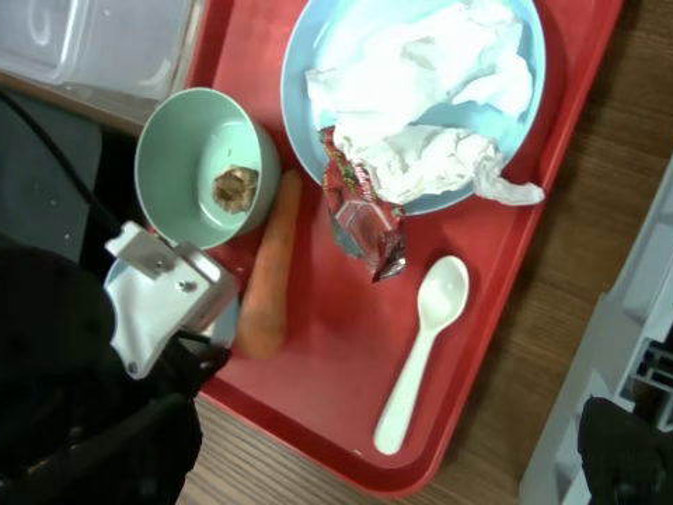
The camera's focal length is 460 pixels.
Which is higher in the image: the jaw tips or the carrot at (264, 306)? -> the carrot at (264, 306)
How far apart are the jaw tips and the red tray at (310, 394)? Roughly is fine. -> roughly 0.29m
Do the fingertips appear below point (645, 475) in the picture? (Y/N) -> N
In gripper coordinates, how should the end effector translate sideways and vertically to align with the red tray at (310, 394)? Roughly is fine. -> 0.06m left, then 0.19m down
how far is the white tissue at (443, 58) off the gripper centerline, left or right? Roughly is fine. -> 0.03m right
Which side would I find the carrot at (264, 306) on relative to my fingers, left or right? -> left
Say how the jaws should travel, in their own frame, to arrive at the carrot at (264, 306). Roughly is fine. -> 0.09m left, then 0.11m down, then 0.22m forward
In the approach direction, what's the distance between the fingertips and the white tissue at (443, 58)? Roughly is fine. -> roughly 0.23m
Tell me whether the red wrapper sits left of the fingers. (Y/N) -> Y
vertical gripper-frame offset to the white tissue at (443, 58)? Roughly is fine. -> 0.06m up
